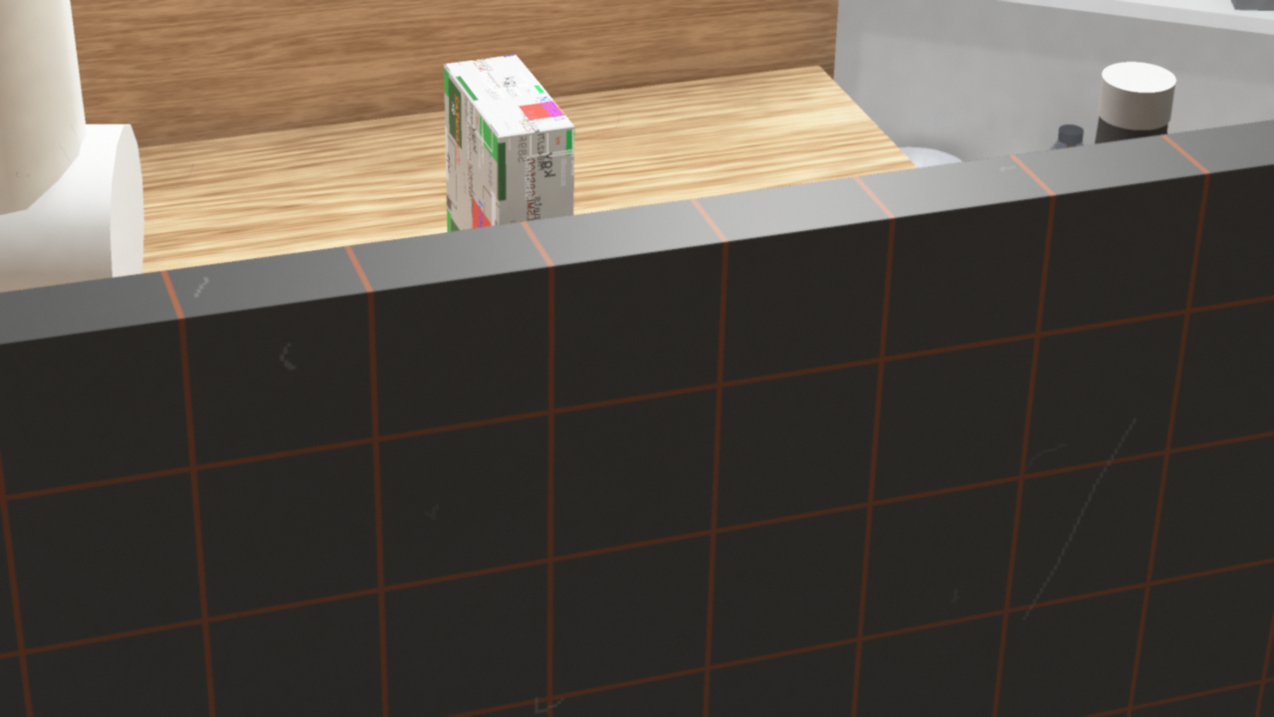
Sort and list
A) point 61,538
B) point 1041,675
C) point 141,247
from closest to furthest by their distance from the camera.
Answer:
point 61,538, point 1041,675, point 141,247

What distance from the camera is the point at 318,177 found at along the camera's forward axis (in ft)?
5.411

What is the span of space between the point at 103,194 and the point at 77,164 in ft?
0.065

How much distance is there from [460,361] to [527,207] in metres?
0.816

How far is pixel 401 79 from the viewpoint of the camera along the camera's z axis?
171.7 cm

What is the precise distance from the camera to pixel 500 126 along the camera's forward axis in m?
1.314

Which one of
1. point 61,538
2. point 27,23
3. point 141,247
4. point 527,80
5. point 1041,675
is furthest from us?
point 527,80

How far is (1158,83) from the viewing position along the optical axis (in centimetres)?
106.7

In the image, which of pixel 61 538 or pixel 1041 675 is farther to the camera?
pixel 1041 675

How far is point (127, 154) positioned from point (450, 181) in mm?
232

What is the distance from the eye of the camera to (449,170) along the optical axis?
4.611 ft

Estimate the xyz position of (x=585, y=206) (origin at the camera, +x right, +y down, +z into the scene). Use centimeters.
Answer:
(-3.2, -9.5, 162.2)

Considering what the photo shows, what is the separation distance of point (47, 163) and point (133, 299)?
0.692m

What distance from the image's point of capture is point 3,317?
0.493m

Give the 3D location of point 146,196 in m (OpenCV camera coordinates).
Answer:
(-0.305, -0.101, 1.622)

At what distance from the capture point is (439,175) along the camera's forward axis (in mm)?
1655

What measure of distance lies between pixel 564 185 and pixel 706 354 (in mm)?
802

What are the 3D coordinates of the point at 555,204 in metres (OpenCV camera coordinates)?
(-0.042, -0.079, 1.337)

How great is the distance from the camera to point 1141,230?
0.559 meters

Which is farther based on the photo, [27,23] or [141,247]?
[141,247]

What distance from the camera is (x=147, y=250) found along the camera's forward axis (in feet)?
5.120

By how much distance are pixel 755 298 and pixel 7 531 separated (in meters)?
0.157
